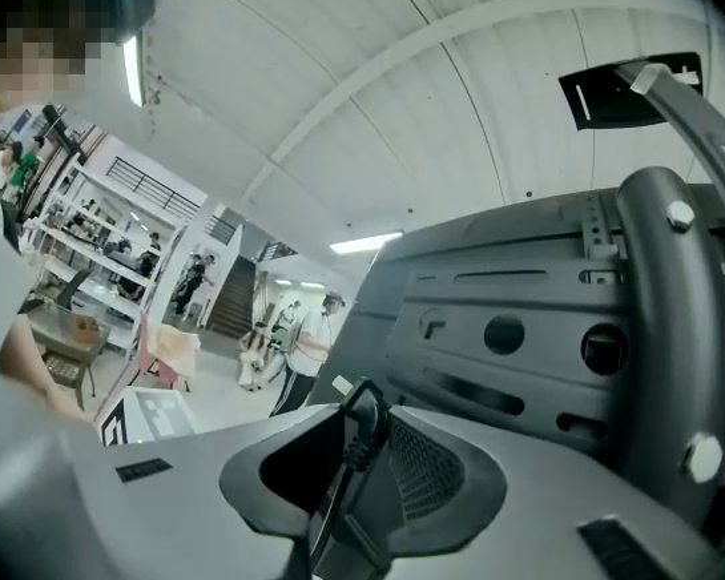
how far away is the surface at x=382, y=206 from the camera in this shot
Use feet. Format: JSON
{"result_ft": 7.1}
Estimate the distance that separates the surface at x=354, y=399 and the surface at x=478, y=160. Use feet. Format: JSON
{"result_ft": 5.8}
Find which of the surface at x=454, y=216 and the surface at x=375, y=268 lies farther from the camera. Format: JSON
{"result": "surface at x=454, y=216"}
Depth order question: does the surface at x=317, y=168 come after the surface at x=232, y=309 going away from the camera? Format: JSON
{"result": false}
